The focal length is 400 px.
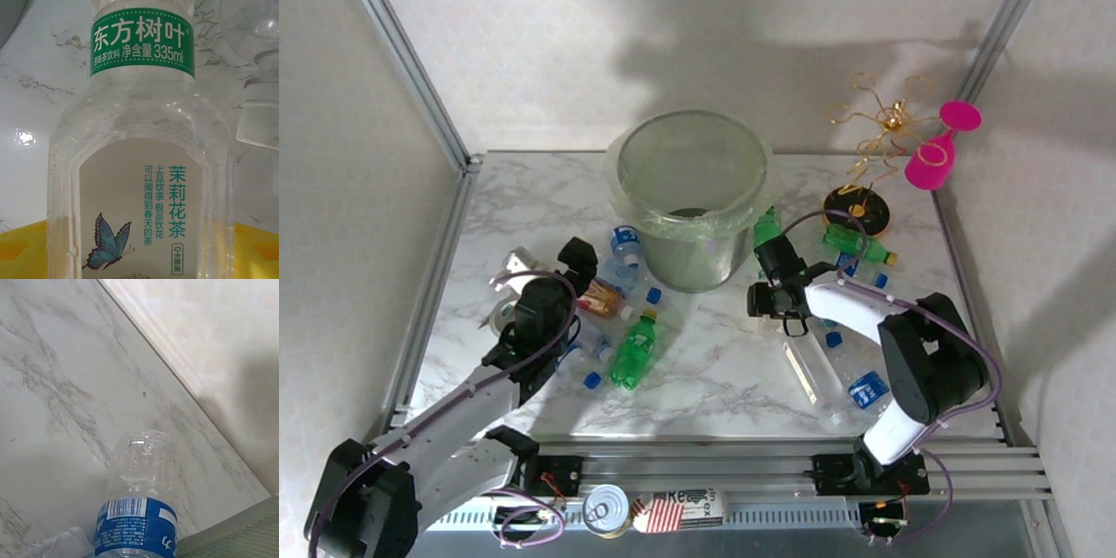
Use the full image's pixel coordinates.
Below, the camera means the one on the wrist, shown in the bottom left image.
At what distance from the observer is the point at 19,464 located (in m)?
0.306

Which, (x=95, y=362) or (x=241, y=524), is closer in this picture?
(x=241, y=524)

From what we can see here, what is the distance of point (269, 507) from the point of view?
0.903ft

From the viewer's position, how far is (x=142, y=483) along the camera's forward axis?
308mm

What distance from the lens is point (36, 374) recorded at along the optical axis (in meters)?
0.365

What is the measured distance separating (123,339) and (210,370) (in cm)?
12.7

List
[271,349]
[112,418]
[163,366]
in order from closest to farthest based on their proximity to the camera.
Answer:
[112,418], [271,349], [163,366]

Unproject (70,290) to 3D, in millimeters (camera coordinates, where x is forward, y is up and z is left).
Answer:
(471, 144, 78)

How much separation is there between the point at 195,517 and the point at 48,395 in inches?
8.14

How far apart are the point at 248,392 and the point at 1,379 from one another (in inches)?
13.16

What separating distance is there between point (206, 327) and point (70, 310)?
173 mm

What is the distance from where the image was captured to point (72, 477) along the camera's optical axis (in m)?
0.336

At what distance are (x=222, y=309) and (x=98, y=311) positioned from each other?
154 millimetres

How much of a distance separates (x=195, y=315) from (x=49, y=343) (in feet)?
0.672

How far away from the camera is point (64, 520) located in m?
0.308

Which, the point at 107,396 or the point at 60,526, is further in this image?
the point at 107,396

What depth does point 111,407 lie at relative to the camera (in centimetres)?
42.1

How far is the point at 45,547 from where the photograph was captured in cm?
22.5

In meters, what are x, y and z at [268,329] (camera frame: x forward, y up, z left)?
(0.490, 0.110, -0.161)

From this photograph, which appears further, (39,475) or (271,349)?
(271,349)

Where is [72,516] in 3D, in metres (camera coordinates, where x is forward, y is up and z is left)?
(0.316, -0.078, 0.053)

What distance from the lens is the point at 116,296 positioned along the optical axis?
1.762 feet

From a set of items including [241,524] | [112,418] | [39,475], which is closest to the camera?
[241,524]
